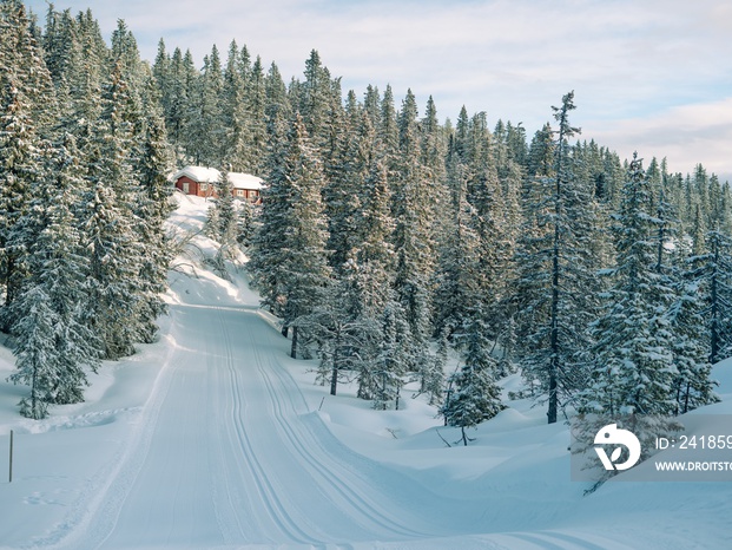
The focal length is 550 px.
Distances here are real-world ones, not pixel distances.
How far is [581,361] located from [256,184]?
61.8 m

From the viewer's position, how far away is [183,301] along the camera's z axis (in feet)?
174

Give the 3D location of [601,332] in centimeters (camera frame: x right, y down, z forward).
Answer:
(835, 202, 1917)

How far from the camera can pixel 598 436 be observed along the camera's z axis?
12.7 meters

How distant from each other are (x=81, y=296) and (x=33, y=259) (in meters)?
2.87

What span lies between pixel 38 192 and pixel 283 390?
16198 mm

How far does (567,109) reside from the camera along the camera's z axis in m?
23.6

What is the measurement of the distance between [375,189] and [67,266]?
21.7 m

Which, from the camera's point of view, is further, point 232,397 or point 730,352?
point 730,352

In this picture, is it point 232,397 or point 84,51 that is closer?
point 232,397

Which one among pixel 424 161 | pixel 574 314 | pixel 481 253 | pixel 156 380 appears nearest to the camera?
pixel 574 314

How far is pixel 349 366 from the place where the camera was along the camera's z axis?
34.3 meters

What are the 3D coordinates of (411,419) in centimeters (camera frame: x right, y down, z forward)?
(248, 776, 2946)

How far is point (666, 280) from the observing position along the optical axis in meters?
21.3

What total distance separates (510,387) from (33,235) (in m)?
30.9

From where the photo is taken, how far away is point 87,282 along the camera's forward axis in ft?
94.3

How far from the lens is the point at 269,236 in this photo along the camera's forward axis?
41297mm

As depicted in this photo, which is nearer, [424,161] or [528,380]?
[528,380]

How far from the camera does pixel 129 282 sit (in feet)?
105

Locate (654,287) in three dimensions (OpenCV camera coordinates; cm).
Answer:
(1045, 45, 1953)

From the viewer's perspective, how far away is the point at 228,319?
160 ft

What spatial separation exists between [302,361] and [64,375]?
17.3m

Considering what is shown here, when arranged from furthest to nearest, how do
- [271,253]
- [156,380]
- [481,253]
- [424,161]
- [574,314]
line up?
[424,161], [481,253], [271,253], [156,380], [574,314]
